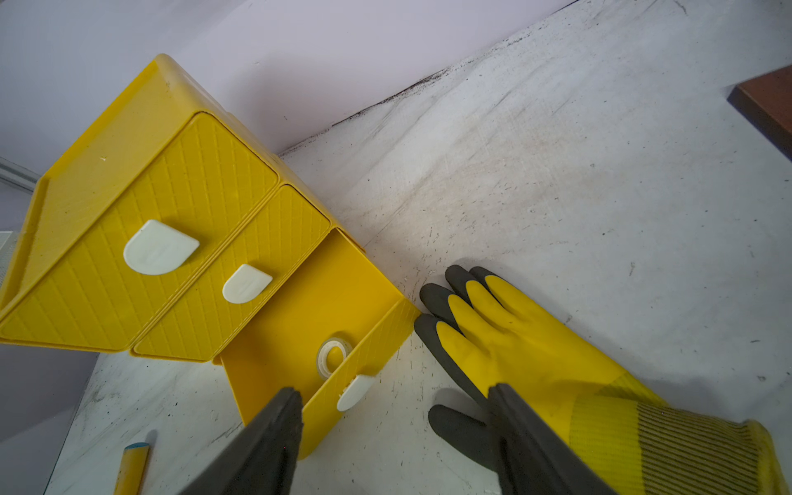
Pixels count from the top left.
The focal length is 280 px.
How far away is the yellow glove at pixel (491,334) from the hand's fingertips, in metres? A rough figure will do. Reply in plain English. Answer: The straight-line distance between the gripper tips and the yellow glove at pixel (491,334) is 0.16 metres.
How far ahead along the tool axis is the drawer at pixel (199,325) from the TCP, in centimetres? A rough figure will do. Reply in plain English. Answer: The remaining forward travel before the fingers are even with the drawer at pixel (199,325) is 13 centimetres.
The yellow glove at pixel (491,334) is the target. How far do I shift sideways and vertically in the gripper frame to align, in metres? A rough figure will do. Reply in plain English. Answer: To line the gripper up with the yellow glove at pixel (491,334) in its own frame, it should move 0.08 metres to the right and 0.08 metres down.
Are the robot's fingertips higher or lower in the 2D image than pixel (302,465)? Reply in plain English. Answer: The robot's fingertips are higher in the 2D image.
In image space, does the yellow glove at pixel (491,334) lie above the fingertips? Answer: Yes.
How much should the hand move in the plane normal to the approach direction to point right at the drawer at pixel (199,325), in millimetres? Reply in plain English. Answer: The sideways and vertical offset from the gripper's axis to the drawer at pixel (199,325) is 178 millimetres to the left and 91 millimetres down.
